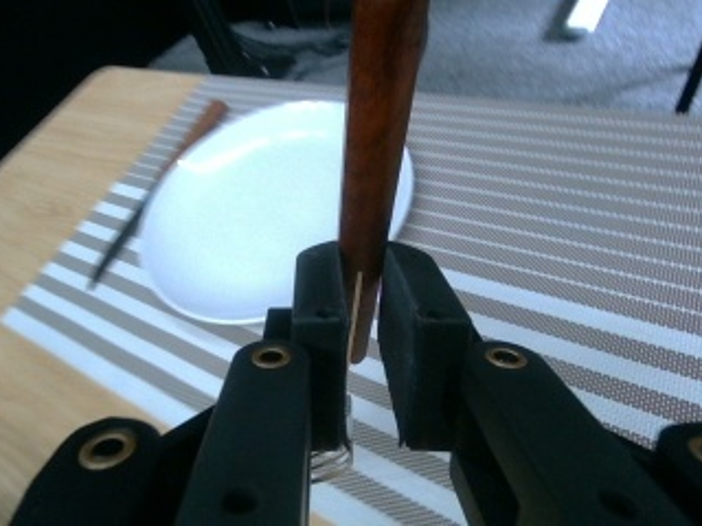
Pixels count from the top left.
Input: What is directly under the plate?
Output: A striped placemat.
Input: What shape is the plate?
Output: The plate is round.
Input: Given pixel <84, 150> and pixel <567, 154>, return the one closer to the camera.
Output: Pixel <567, 154>.
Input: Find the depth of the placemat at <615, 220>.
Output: Approximately 279 millimeters.
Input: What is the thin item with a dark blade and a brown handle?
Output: A knife.
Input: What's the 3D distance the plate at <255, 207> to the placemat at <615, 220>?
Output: Approximately 230 millimeters.
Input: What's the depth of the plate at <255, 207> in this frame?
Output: Approximately 348 millimeters.
